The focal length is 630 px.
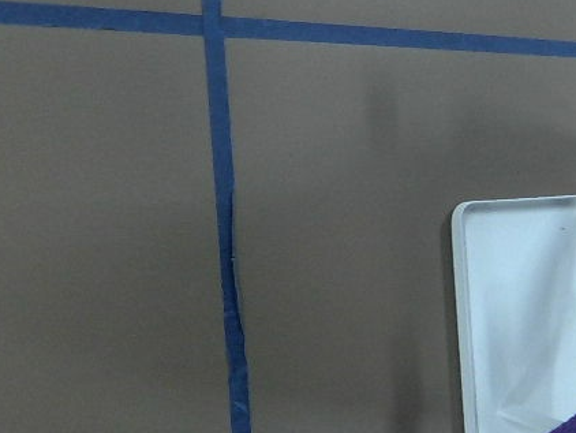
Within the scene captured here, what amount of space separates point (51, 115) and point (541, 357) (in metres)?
0.295

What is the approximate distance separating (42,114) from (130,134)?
3.7 cm

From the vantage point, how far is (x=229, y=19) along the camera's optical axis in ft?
1.020

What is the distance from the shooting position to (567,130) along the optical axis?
0.382 metres

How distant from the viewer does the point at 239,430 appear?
1.011ft

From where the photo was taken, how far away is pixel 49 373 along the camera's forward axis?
11.07 inches

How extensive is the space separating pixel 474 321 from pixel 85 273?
0.682 feet

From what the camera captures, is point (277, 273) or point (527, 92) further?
point (527, 92)

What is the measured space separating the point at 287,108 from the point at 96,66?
91 millimetres

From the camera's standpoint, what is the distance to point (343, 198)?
33.0 centimetres

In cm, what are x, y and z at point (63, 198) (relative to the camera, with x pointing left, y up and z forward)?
(9.7, 0.8, 28.5)

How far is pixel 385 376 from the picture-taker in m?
0.336

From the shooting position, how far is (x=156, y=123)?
0.298m

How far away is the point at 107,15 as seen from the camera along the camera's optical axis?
0.292 metres

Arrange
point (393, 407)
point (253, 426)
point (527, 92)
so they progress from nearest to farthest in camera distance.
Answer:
point (253, 426), point (393, 407), point (527, 92)

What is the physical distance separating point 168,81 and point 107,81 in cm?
2.7

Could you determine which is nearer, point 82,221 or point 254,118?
point 82,221

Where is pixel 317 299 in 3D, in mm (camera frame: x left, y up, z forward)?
(-15, -43, 324)

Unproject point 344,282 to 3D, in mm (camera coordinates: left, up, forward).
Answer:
(-30, -34, 329)

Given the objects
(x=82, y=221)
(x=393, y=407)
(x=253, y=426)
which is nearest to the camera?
(x=82, y=221)

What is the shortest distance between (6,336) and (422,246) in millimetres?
207

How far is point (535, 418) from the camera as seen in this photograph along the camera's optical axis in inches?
14.37
